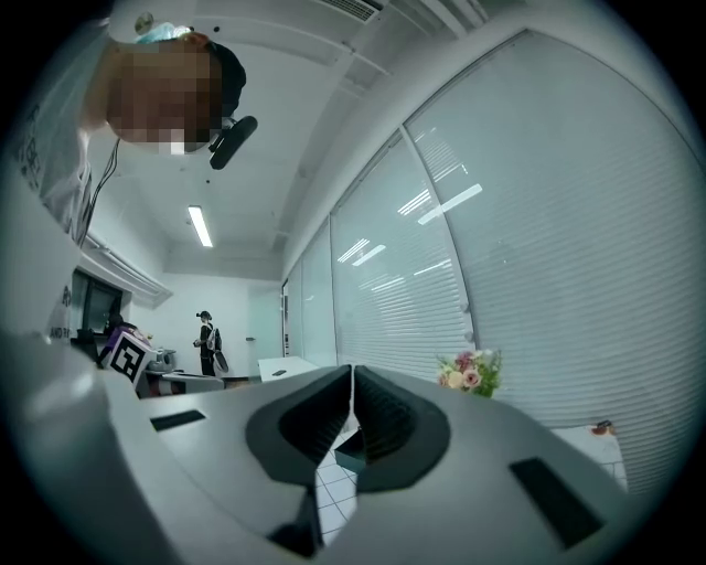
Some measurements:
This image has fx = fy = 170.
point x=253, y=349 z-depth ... 11.5 feet
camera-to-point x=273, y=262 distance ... 14.2 feet
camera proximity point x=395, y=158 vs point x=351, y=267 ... point x=395, y=158
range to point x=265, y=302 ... 13.0 feet
